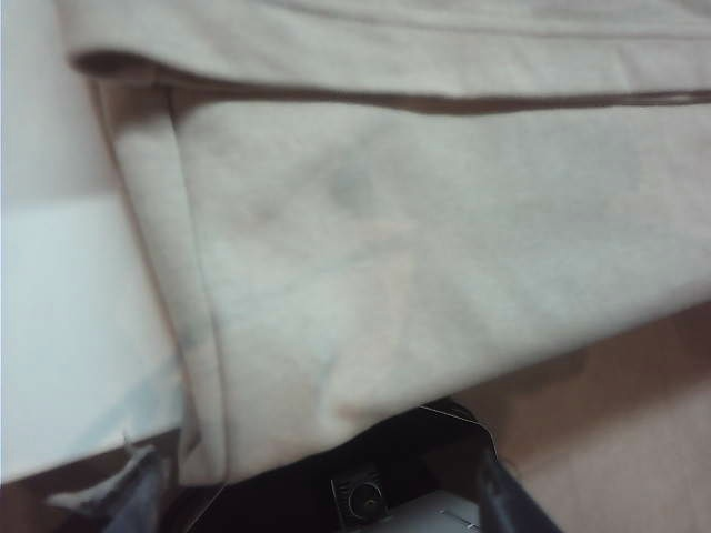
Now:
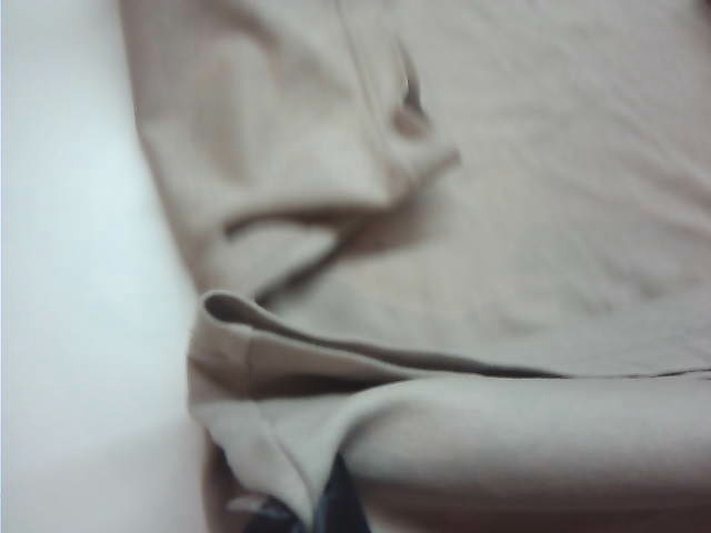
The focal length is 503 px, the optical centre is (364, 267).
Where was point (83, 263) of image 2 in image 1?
out of view
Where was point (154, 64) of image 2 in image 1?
out of view
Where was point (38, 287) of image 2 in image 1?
out of view
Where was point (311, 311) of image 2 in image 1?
out of view
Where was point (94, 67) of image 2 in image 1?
out of view
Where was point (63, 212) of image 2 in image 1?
out of view
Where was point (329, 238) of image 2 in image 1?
out of view
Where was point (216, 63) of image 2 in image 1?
out of view
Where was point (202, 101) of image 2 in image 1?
out of view
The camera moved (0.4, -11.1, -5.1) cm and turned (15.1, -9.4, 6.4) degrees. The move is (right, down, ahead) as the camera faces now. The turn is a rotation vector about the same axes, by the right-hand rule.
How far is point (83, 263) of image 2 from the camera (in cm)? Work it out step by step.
Same point in image 1: out of view, so can't triangulate
Depth ≈ 21.6 cm
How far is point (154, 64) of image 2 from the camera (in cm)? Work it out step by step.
Same point in image 1: out of view, so can't triangulate
Depth ≈ 25.4 cm
